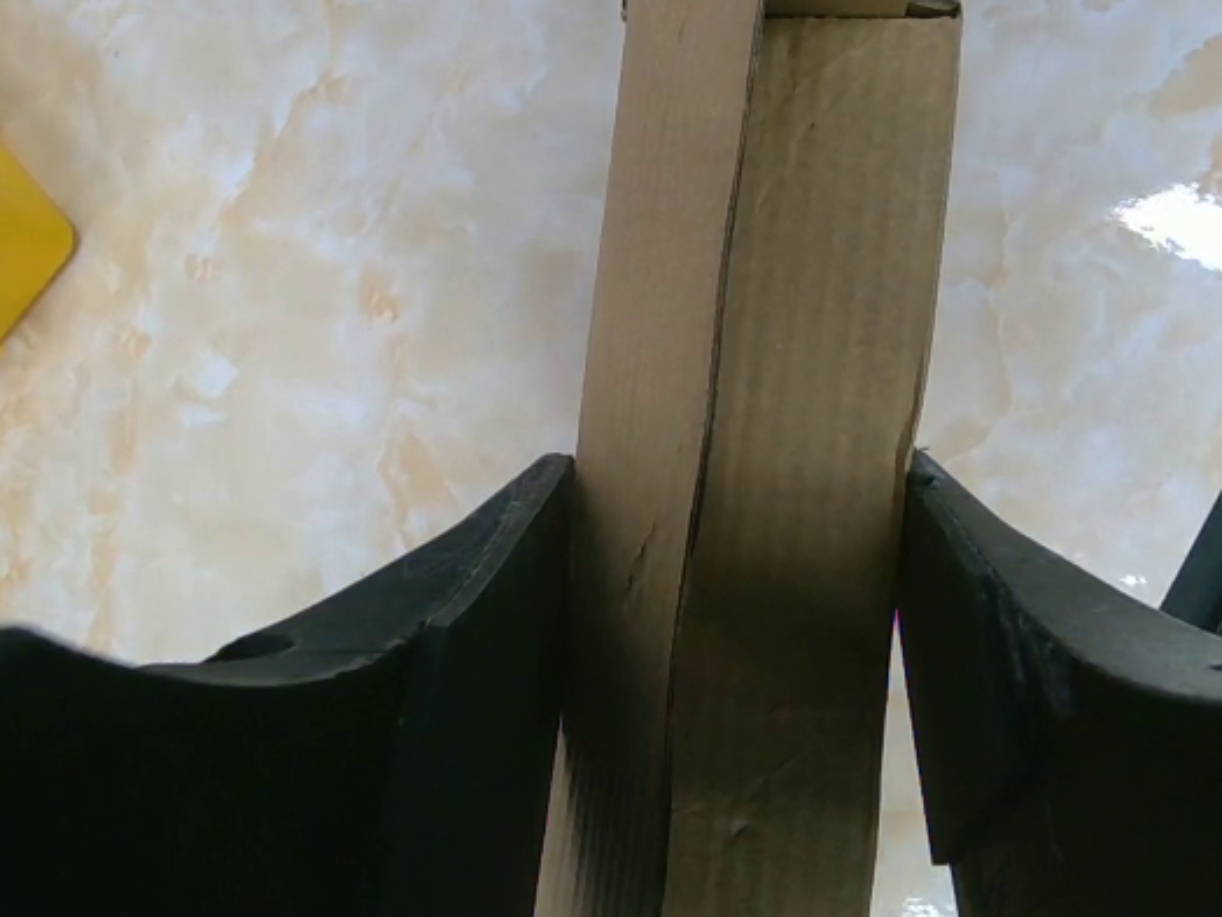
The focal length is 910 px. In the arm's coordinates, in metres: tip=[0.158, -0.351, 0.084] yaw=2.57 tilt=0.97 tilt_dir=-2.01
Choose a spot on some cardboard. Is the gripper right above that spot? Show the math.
Cardboard: pixel (789, 78)
Going straight down, the gripper lands at: (735, 475)
Offset right in the image ~ 0.013 m
Offset up in the image ~ 0.055 m
Image right, in the arm's axes = (cos(yaw), sin(yaw)) = (cos(2.57), sin(2.57)) = (-0.841, 0.541)
Image up, in the arm's axes = (-sin(yaw), cos(yaw)) = (-0.541, -0.841)
Move = offset right * image right + offset up * image up = 0.013 * (-0.841, 0.541) + 0.055 * (-0.541, -0.841) = (-0.041, -0.039) m
New position = tip + move = (0.158, -0.351) + (-0.041, -0.039) = (0.117, -0.390) m
Distance to move = sqrt((-0.041)**2 + (-0.039)**2) = 0.057 m
Lined up (within 0.02 m)? 0.057 >= 0.02, so no
